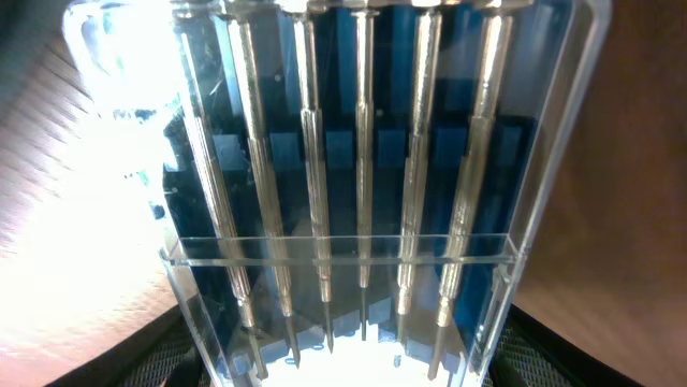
### Tell me the distance from the viewpoint to the spot at column 617, row 181. [millimetres] Return JSON.
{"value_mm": 82}

### What distance separates the spot at column 553, row 302 from the spot at column 595, row 285, in millimetres? Return JSON.
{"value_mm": 12}

### How far does the spot at column 555, row 259 lie from the point of view of this shot, in millimetres? Return JSON.
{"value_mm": 95}

### What distance is the spot at column 553, row 302 from the camera at, in millimetres? Return JSON.
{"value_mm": 105}

### how far away is the spot at column 595, row 285 from the camera in this shot
[millimetres] Return JSON.
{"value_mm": 101}

### Need depth of the spot at column 522, row 340 from the camera. [millimetres] Return JSON.
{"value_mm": 69}

